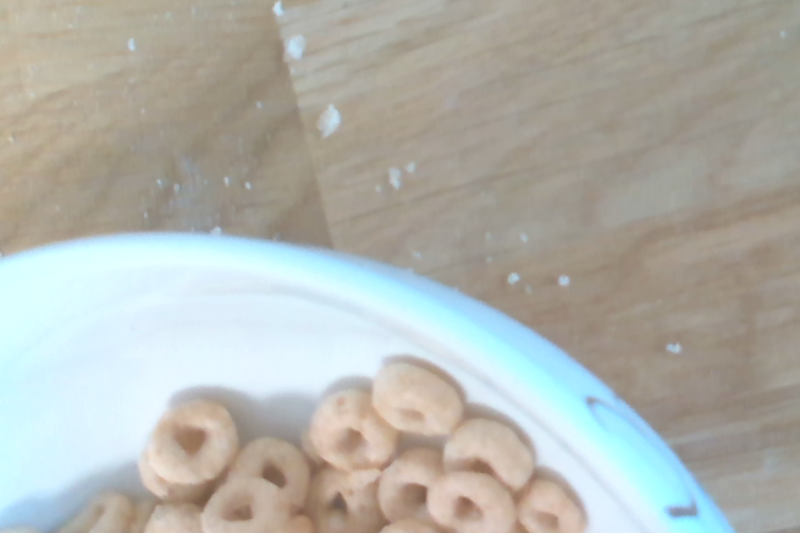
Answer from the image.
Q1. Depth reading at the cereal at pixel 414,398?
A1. 15.3 centimetres from the camera.

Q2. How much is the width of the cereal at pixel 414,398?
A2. Around 1.4 centimetres across.

